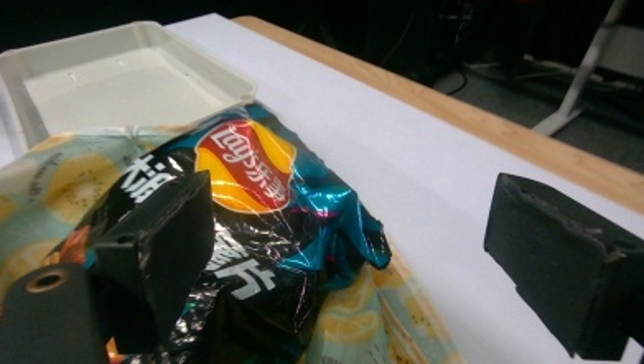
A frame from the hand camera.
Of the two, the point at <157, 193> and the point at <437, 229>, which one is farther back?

the point at <437, 229>

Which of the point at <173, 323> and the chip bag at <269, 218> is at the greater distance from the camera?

the chip bag at <269, 218>

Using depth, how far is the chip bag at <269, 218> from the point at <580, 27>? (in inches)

about 79 inches

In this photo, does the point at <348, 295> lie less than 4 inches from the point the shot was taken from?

nope

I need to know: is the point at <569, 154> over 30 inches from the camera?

nope

